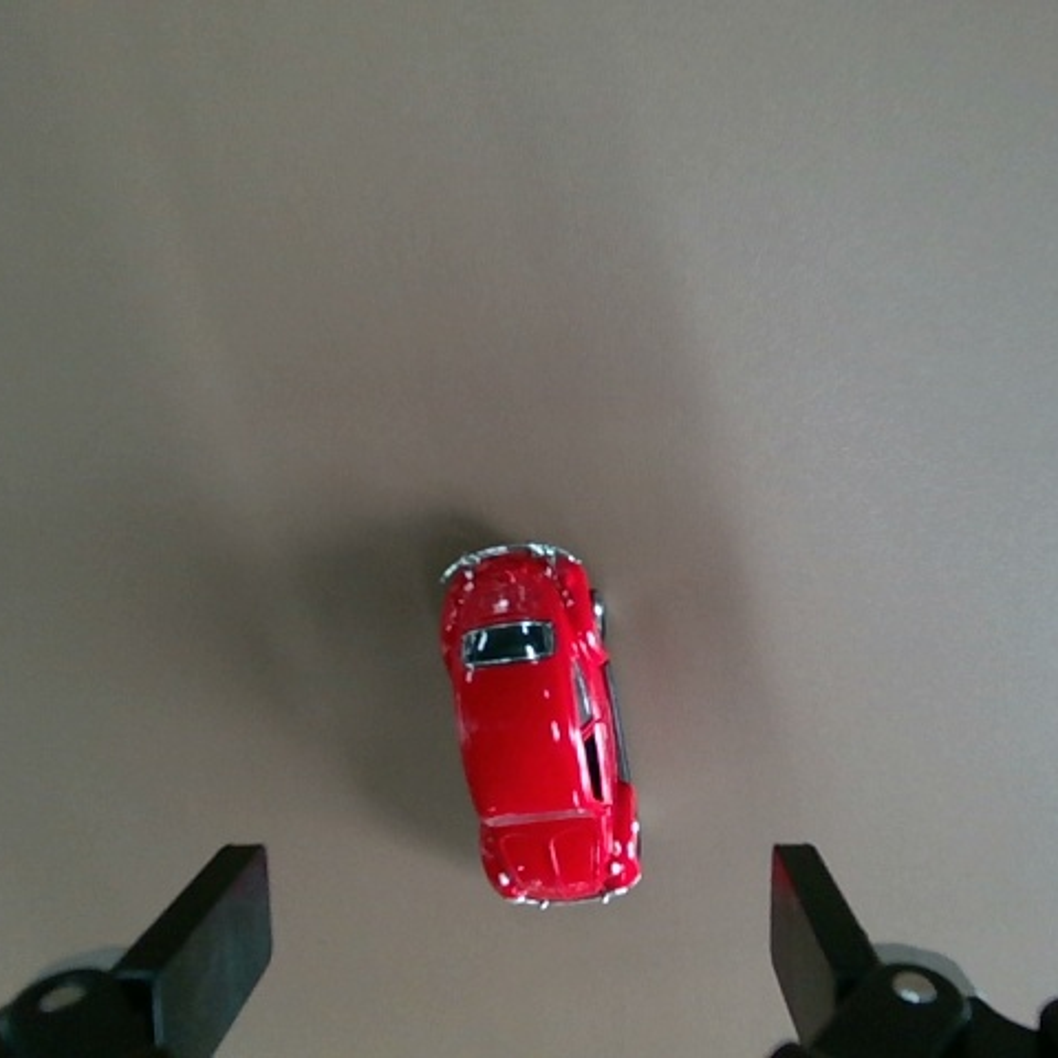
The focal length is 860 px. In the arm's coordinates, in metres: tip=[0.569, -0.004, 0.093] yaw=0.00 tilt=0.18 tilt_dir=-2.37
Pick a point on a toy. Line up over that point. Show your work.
Toy: at (536, 726)
Where the gripper would land: (569, 717)
Error right in the image ≈ -0.009 m
Error up in the image ≈ -0.003 m
Image right, in the arm's axes = (cos(yaw), sin(yaw)) = (cos(0.00), sin(0.00)) = (1.000, 0.000)
Image up, in the arm's axes = (-sin(yaw), cos(yaw)) = (0.000, 1.000)
Move = error right × image right + error up × image up = -0.009 × (1.000, 0.000) + (-0.003) × (0.000, 1.000) = (-0.009, -0.003) m
Goal = tip + move = (0.569, -0.004) + (-0.009, -0.003) = (0.560, -0.007) m
Length of the move = √((-0.009)² + (-0.003)²) = 0.009 m
Already lined up (within 0.02 m)? 0.009 < 0.02, so yes
